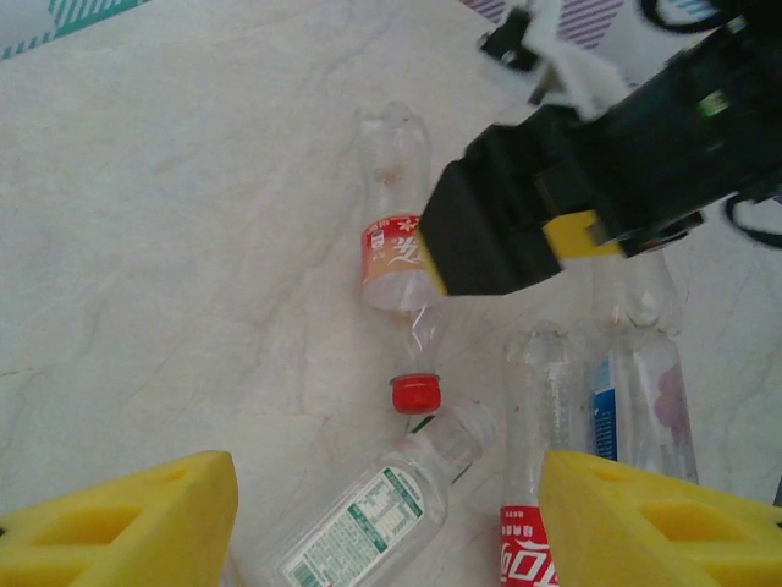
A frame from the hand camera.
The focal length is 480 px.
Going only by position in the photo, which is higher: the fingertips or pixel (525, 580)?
The fingertips
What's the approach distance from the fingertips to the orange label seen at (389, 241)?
23.7 centimetres
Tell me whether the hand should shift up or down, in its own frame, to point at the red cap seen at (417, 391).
Down
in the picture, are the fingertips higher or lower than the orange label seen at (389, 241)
Lower
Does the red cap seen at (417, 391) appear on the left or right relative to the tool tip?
Right
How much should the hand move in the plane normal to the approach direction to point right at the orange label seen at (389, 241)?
Right: 0.3 centimetres and down: 3.6 centimetres
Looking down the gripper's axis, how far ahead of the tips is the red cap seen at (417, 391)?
17.0 centimetres
